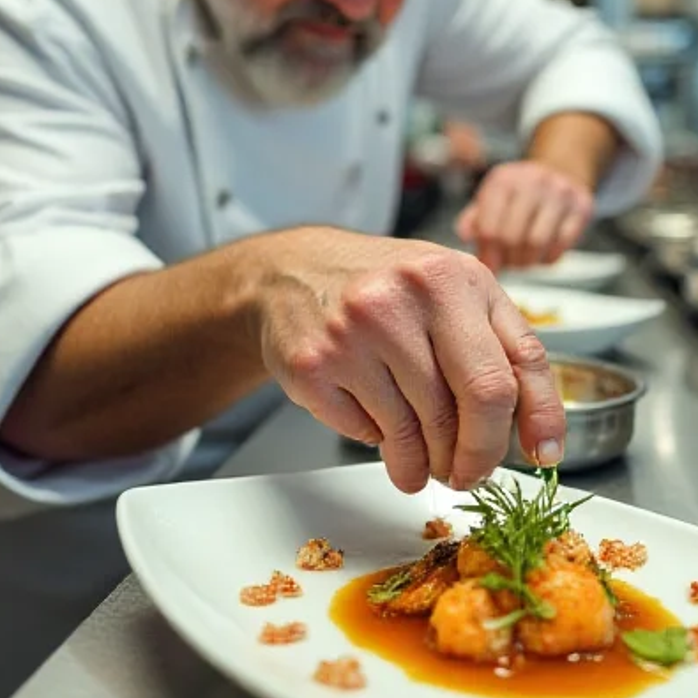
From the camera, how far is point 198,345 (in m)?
1.01

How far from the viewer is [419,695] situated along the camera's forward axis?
0.63 m

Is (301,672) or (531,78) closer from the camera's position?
(301,672)

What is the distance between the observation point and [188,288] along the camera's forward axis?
39.7 inches

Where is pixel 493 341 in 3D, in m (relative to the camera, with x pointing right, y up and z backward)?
(0.10, 0.01, -0.78)

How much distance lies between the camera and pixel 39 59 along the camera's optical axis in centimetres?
125

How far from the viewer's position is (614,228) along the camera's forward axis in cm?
321

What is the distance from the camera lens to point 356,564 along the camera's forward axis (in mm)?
830

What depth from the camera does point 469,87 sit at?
2.06m

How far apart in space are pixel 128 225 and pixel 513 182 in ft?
1.75

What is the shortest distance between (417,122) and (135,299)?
4.69 meters

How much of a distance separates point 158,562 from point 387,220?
4.15 feet

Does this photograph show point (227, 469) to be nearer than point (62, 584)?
Yes

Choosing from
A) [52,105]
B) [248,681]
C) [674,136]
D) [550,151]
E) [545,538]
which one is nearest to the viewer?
[248,681]

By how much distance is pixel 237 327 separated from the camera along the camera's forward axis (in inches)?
37.9

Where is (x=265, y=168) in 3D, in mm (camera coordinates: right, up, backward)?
(-112, 245, -1534)

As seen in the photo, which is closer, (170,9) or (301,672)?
(301,672)

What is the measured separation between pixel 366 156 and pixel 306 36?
356 millimetres

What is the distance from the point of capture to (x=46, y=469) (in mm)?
1171

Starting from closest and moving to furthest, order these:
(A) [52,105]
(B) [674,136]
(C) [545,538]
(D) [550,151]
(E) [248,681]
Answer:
(E) [248,681], (C) [545,538], (A) [52,105], (D) [550,151], (B) [674,136]

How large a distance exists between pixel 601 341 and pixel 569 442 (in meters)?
0.40

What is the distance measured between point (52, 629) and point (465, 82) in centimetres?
118

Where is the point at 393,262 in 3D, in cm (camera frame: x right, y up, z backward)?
(3, 6, -82)
